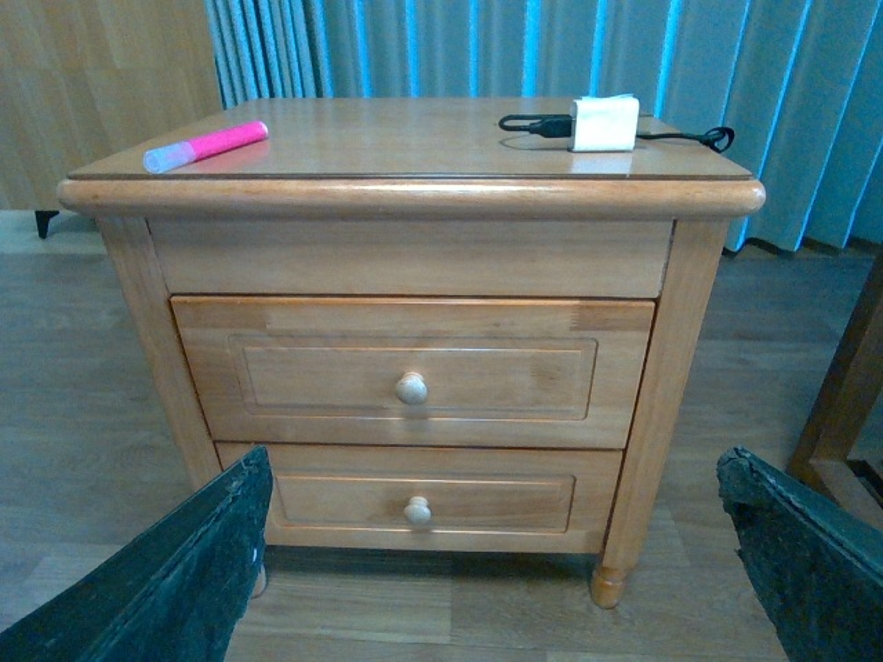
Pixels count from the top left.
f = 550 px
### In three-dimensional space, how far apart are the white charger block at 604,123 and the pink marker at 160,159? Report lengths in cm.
31.8 centimeters

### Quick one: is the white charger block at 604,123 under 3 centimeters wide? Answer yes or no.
No

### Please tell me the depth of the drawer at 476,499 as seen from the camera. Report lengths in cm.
52.9 centimeters

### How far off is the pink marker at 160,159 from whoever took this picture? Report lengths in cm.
37.3 centimeters

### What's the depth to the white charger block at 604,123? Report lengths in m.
0.408 meters

